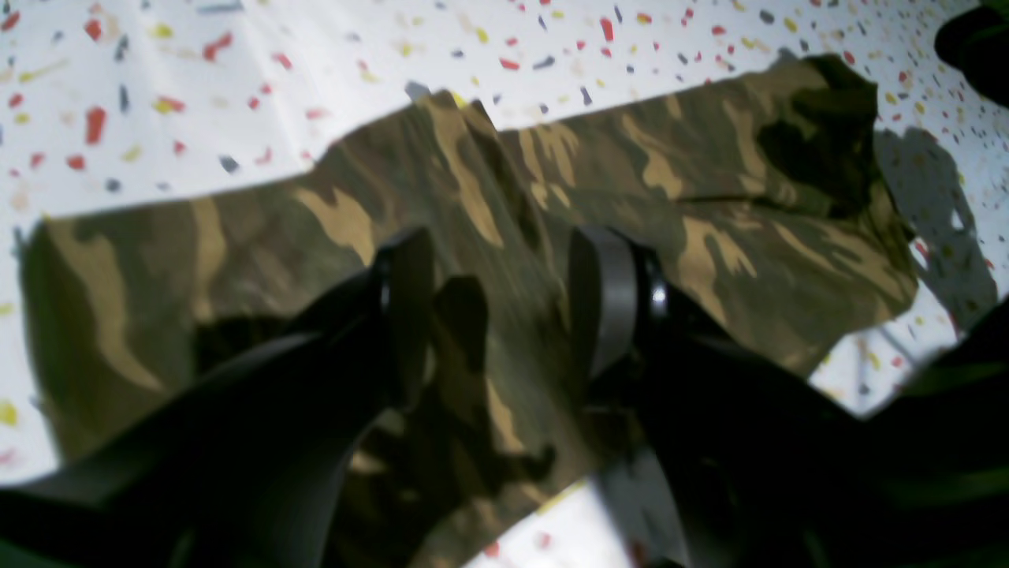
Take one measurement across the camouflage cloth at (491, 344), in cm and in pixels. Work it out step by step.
Actual size ≈ 20.4 cm
Opposite edges: (413, 105), (543, 501)
Apparent size = √((543 - 413)² + (501 - 105)²) = 417 px
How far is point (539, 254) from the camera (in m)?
0.215
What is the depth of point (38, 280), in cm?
16.3
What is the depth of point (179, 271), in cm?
17.6
